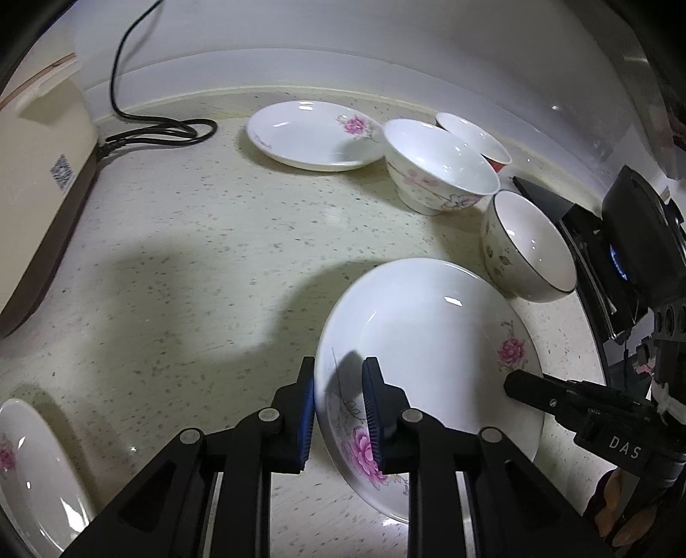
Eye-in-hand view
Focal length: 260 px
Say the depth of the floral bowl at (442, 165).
Around 8.7 inches.
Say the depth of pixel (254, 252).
Around 6.6 inches.
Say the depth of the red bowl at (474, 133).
Around 10.1 inches.
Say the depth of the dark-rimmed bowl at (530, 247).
Around 8.2 inches.
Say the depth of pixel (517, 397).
Around 5.3 inches.
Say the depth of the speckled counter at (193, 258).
Around 6.1 inches.
